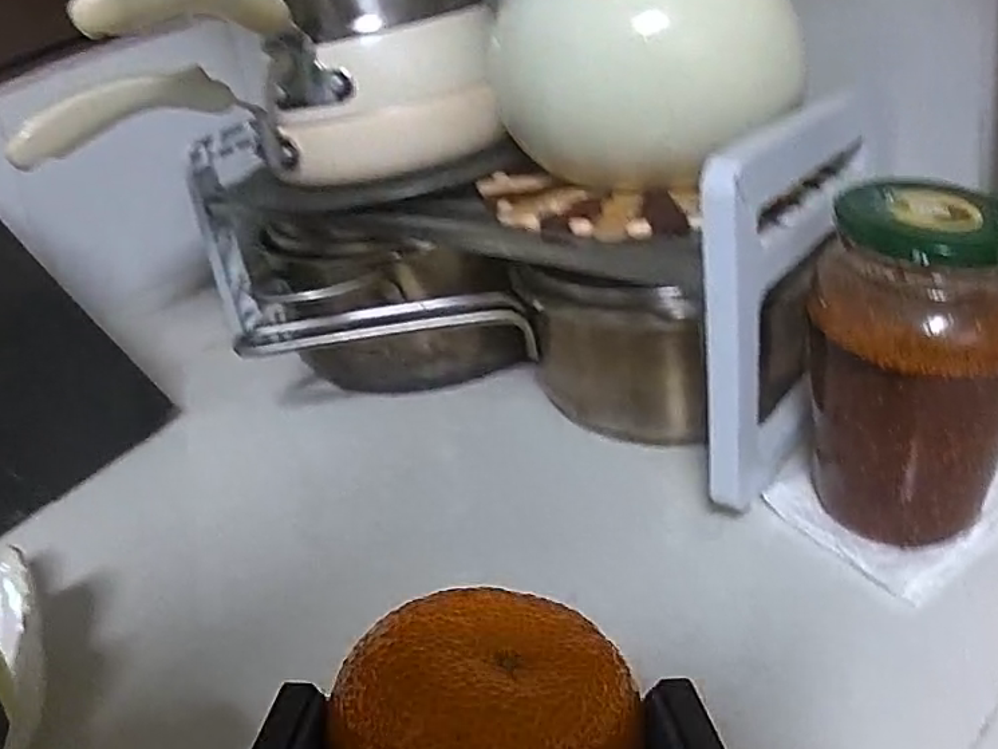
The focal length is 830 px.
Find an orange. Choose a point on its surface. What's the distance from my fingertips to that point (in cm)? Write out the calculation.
Where the fingertips would meet: at (491, 710), depth ≈ 12.9 cm
Orange: at (482, 713), depth ≈ 10.2 cm
Ahead = object depth − fingertip depth = 10.2 − 12.9 = -2.7 cm
Right of the fingertips ≈ -0.1 cm
Down from the fingertips ≈ -0.7 cm
Straight-line distance = √(ahead² + right² + down²) = √((-2.7)² + (-0.1)² + (-0.7)²) = 2.8 cm
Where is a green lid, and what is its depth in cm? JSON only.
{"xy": [929, 224], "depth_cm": 27.0}
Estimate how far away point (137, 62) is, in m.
0.503
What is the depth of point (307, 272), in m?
0.468
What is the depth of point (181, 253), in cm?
58.9
